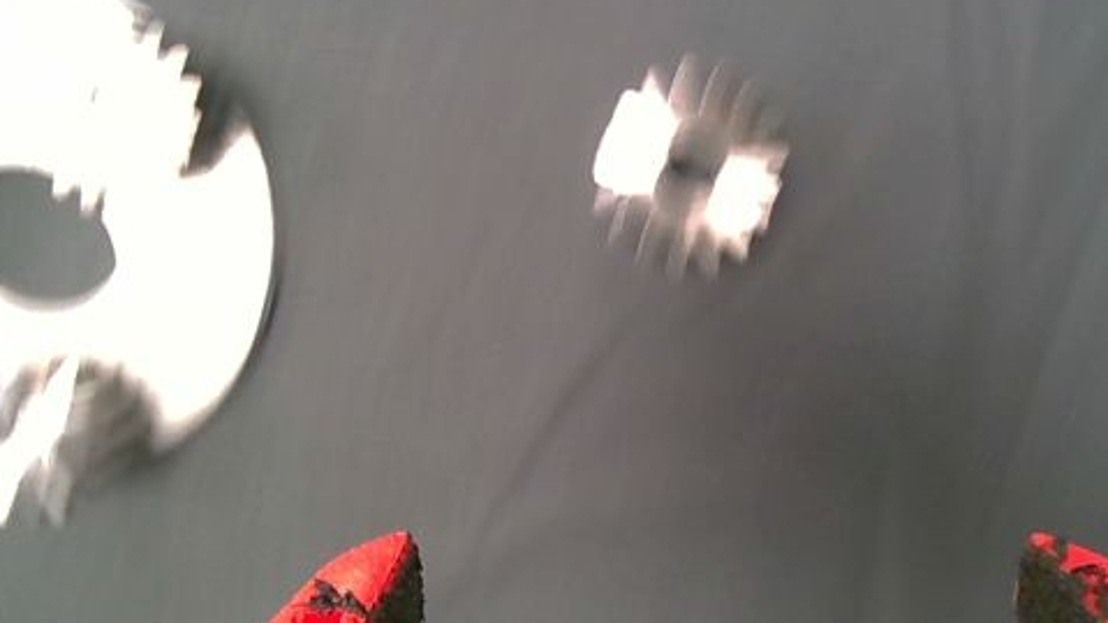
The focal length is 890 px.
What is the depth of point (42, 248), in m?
0.27
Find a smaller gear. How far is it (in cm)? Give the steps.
Position in the image: (690, 156)
Edges: (654, 252), (732, 74)
Apparent size = √((732 - 654)² + (252 - 74)²) = 194 px
Physical size ≈ 5.8 cm
Distance = focal length · physical size / apparent size = 890 · 5.8 / 194 = 26.6 cm
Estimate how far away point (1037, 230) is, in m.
0.28
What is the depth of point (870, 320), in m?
0.28
